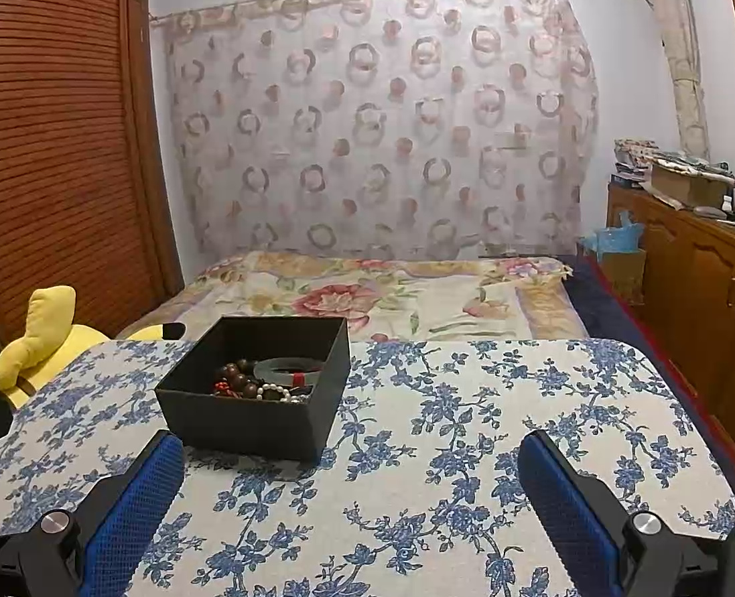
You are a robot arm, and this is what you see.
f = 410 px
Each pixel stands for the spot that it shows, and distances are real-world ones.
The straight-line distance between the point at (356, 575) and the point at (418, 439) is twelve centimetres.
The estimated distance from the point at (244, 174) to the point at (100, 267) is one hundred twenty-five centimetres.
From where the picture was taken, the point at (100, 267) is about one hundred five centimetres away.
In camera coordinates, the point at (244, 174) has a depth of two hundred fifteen centimetres.
